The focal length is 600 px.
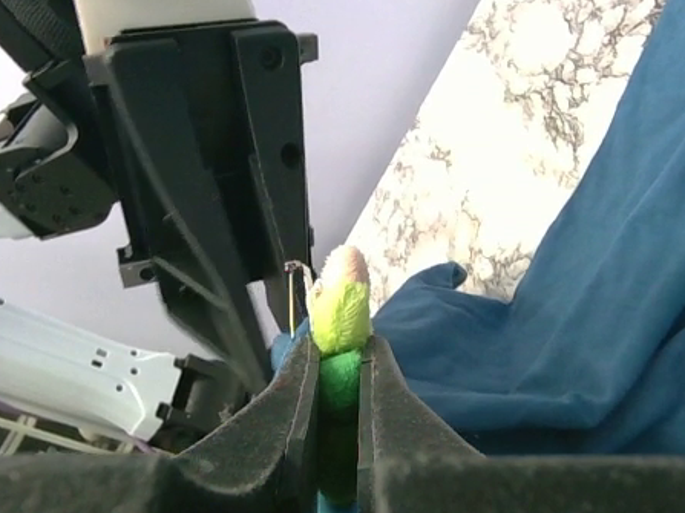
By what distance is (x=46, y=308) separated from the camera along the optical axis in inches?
31.81

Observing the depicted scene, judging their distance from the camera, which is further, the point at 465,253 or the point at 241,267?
the point at 465,253

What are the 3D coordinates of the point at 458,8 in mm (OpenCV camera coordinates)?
(138, -292, 706)

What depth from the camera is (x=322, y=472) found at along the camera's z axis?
0.116m

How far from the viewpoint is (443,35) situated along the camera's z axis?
717 millimetres

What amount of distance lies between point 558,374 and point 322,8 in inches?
22.59

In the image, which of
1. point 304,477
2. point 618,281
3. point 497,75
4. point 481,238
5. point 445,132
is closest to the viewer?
point 304,477

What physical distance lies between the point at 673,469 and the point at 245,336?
161 millimetres

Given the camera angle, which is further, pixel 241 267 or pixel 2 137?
pixel 2 137

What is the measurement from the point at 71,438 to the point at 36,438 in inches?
6.07

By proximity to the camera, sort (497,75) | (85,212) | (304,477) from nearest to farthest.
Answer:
(304,477)
(85,212)
(497,75)

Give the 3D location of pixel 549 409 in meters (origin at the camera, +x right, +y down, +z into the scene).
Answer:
(0.075, 0.055, 0.212)

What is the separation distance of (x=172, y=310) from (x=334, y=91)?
551mm

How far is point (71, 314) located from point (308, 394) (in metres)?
0.795

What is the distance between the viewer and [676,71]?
0.312 metres

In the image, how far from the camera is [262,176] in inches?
7.83

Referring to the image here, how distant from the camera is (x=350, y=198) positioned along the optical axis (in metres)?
0.787

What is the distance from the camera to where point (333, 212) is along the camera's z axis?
31.23 inches

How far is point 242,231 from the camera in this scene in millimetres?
214

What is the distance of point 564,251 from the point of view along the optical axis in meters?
0.334

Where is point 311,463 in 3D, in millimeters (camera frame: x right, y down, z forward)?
(-5, 34, 98)

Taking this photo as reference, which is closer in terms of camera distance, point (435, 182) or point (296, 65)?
point (296, 65)

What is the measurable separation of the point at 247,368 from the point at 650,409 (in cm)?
14.4
